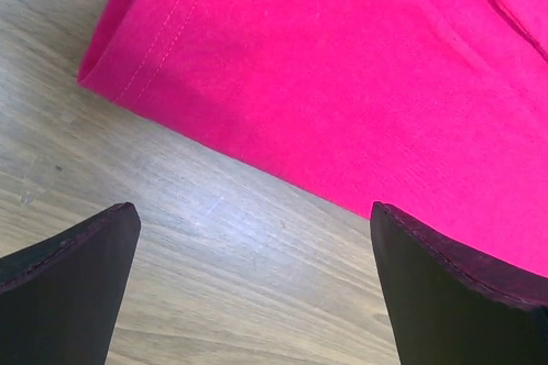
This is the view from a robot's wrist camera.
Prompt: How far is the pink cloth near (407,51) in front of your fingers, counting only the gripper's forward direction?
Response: That'd be 0.105 meters.

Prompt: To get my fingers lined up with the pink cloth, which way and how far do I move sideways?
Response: Roughly 0.078 meters right for the pink cloth.

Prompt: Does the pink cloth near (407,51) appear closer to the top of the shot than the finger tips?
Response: Yes.

